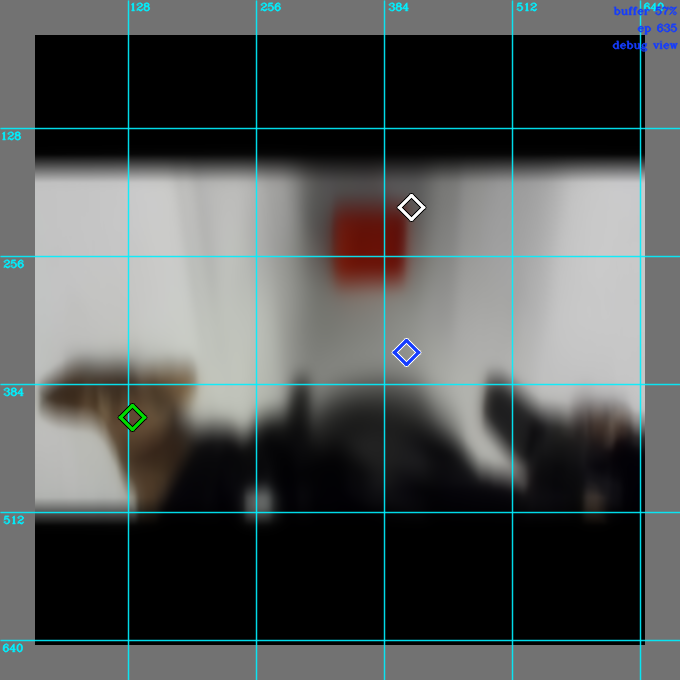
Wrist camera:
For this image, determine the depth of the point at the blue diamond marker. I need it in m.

roughly 0.329 metres

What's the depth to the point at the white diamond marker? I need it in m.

roughly 0.295 metres

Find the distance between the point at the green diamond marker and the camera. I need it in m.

roughly 0.284 metres

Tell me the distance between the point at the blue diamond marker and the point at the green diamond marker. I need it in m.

roughly 0.256 metres

